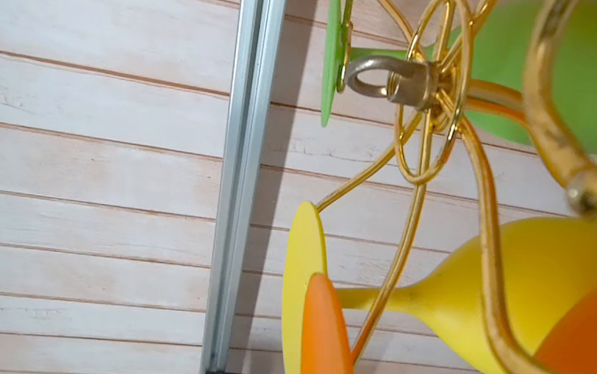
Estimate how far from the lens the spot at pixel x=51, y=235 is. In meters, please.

0.535 meters

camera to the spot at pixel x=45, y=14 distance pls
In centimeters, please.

39.7 centimeters

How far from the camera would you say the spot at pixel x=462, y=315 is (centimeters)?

20.4 centimeters

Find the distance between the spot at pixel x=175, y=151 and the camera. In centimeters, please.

47.3 centimeters

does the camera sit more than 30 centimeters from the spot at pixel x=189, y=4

yep

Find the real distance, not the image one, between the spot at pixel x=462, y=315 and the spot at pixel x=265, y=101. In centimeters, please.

23.0 centimeters

